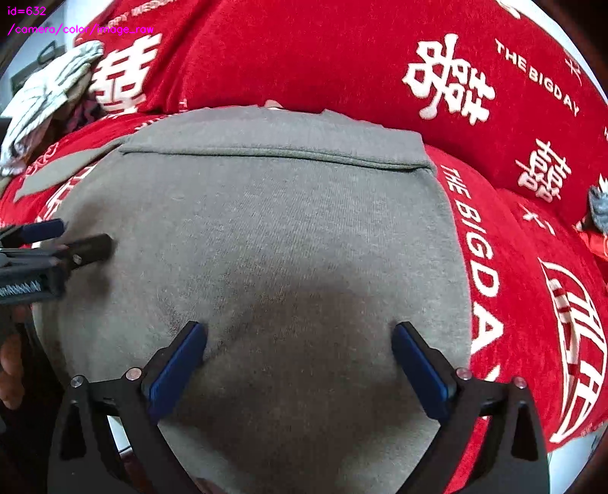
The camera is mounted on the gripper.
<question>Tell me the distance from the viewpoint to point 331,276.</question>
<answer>13.4 centimeters from the camera.</answer>
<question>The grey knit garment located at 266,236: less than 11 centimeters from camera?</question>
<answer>nope</answer>
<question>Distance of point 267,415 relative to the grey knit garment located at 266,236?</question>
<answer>The distance is about 10.6 centimeters.</answer>
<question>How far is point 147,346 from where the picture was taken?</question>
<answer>10.7 centimeters, roughly.</answer>
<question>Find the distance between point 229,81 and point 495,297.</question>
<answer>Just about 56.6 centimeters.</answer>
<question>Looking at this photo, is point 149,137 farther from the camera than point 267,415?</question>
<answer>yep</answer>
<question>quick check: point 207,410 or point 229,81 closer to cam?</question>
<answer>Point 207,410 is in front.</answer>
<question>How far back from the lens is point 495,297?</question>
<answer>About 13.3 centimeters from the camera.</answer>
